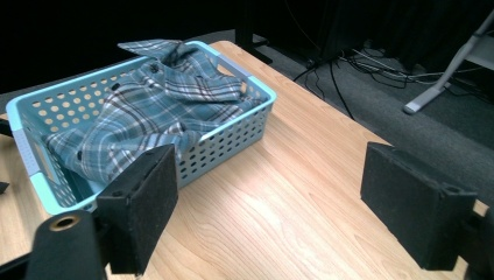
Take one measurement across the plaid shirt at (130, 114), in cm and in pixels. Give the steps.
True size ≈ 26.2 cm
Edge pixels: (62, 161), (208, 61)
Size in pixels = √((208 − 62)² + (161 − 61)²) = 177 px
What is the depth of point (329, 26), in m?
1.505
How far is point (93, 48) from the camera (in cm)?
137.6
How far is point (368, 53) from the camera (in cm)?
199.5
